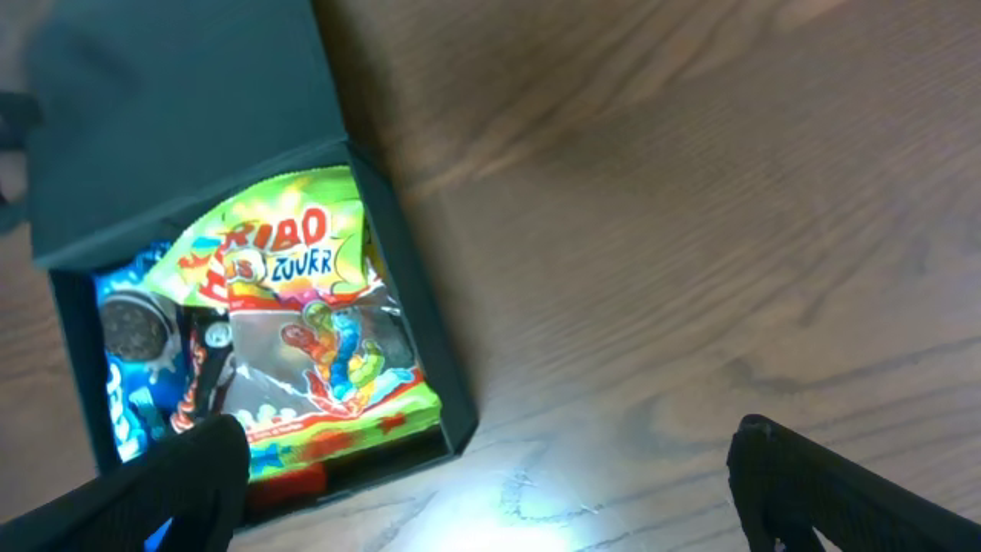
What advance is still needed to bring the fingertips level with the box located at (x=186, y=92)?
Looks like 10.1in.
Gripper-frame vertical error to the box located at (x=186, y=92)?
It's 1.8in up.
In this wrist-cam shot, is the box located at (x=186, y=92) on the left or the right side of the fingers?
The answer is left.
